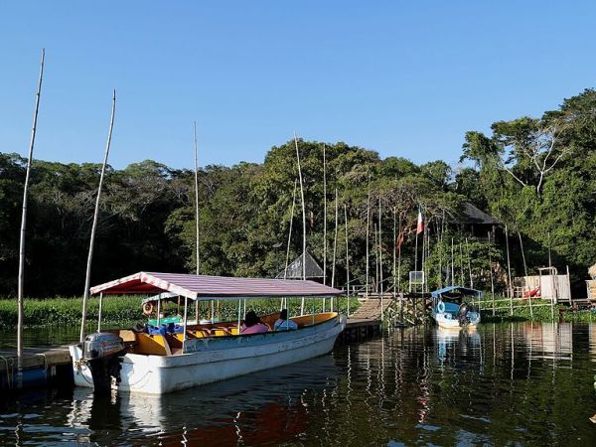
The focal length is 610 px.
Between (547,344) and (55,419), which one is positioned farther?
(547,344)

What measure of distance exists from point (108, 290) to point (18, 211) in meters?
27.4

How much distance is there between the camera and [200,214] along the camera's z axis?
45998 millimetres

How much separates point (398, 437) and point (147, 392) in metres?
6.04

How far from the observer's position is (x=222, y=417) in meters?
11.3

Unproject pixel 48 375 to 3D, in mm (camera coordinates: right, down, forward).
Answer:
(-5931, 3626, 14669)

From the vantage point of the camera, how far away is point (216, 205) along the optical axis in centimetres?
4538

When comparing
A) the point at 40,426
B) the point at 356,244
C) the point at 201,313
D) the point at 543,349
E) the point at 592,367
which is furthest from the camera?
the point at 356,244

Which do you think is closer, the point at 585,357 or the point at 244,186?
the point at 585,357

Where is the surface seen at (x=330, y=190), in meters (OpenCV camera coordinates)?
(2.18, -2.24, 40.72)

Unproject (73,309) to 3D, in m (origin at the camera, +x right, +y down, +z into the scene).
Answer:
(-12.09, 4.62, 33.13)

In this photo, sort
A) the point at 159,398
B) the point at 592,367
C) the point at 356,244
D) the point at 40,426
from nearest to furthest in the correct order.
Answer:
1. the point at 40,426
2. the point at 159,398
3. the point at 592,367
4. the point at 356,244

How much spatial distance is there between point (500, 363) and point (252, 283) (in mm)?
7697

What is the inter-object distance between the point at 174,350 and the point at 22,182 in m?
34.8

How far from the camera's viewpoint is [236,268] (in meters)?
42.0

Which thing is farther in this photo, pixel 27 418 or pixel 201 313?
pixel 201 313

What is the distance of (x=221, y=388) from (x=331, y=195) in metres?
27.1

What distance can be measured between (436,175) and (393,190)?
14331 millimetres

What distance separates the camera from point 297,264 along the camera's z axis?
112 feet

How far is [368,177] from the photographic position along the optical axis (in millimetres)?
40300

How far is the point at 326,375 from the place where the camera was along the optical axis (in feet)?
53.8

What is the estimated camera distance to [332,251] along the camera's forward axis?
38.2 m

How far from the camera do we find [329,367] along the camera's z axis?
59.6ft
